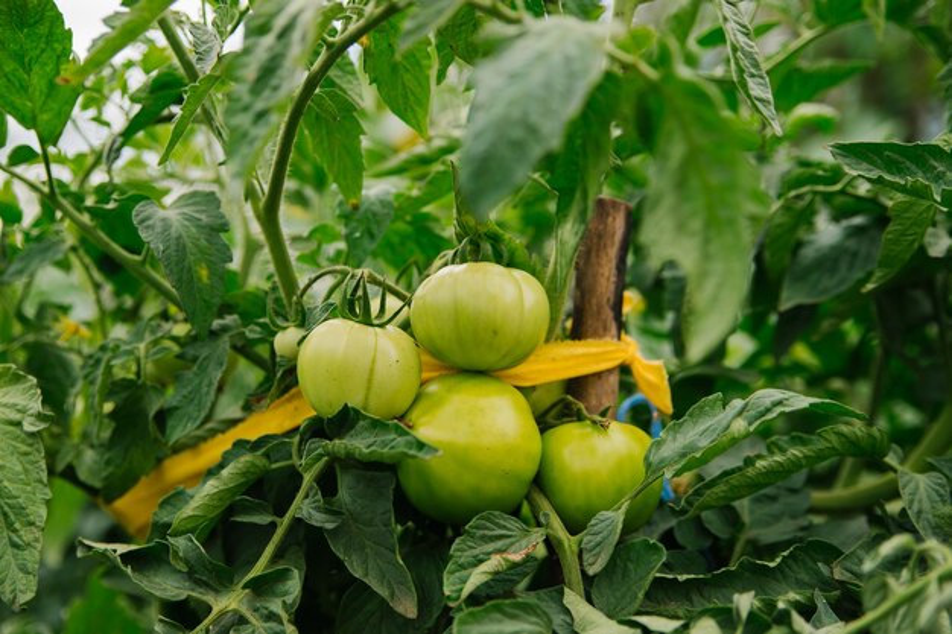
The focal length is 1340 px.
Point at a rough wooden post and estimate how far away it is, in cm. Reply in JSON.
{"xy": [601, 295], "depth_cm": 76.8}
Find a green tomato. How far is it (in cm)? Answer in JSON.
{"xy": [470, 447], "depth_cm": 65.1}
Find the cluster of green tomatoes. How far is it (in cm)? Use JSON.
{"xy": [473, 403], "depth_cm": 66.1}
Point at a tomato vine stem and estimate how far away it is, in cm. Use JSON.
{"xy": [558, 540], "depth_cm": 65.6}
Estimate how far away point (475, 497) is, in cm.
65.9
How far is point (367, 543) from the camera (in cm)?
64.7
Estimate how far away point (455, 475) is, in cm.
65.3
